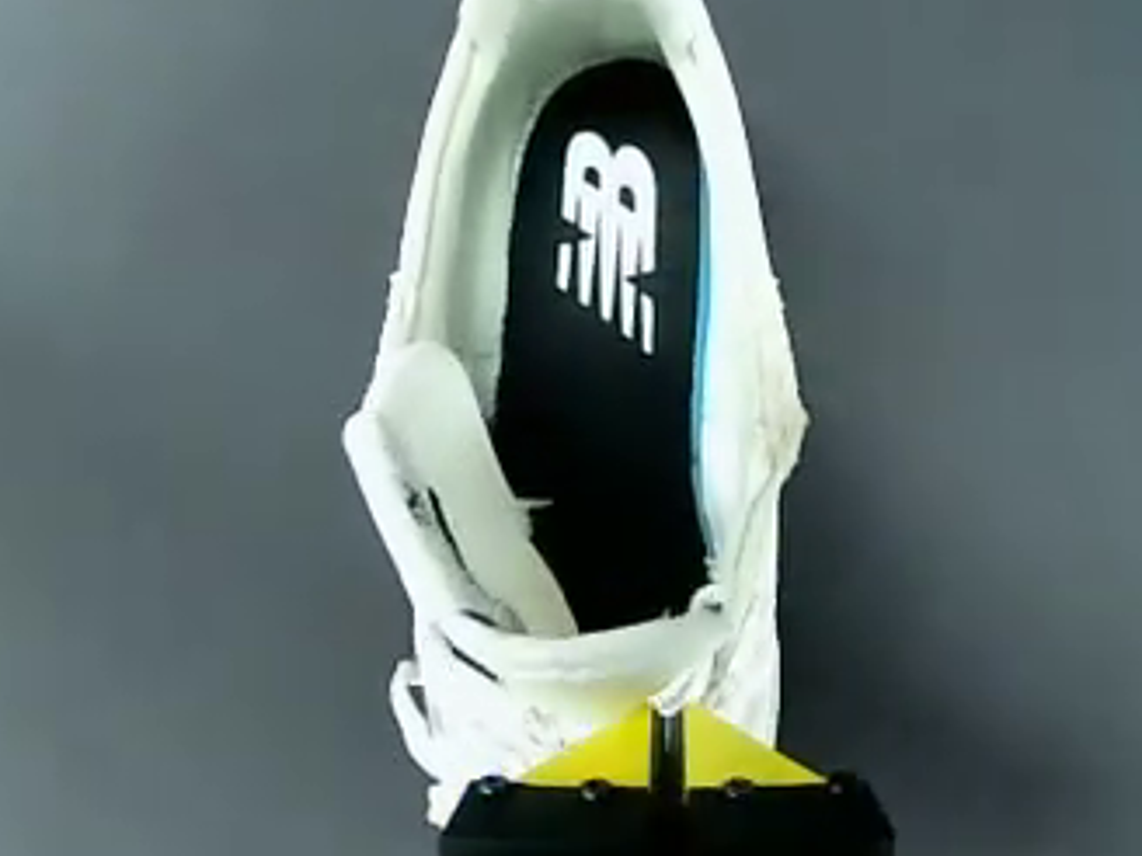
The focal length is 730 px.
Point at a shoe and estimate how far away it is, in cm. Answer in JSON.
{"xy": [576, 433], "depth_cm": 19.7}
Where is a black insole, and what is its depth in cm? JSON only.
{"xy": [600, 314], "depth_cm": 19.3}
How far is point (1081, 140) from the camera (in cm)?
24.1
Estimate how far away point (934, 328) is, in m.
0.238
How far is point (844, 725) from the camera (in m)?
0.237
